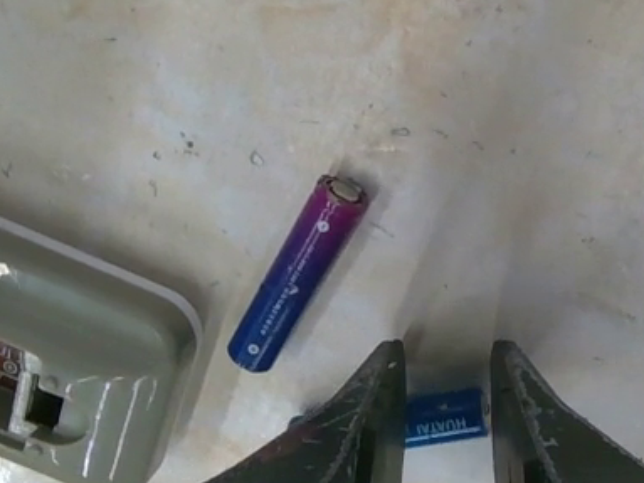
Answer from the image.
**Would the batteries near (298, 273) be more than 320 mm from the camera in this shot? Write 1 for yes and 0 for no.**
0

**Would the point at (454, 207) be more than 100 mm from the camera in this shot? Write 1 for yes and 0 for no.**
1

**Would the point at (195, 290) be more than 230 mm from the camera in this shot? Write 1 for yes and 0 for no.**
0

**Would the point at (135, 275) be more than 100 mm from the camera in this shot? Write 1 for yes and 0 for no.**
1

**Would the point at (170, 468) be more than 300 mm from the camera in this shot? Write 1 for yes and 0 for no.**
0

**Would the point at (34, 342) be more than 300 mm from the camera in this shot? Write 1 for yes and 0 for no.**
0

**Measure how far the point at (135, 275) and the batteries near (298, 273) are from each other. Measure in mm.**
36

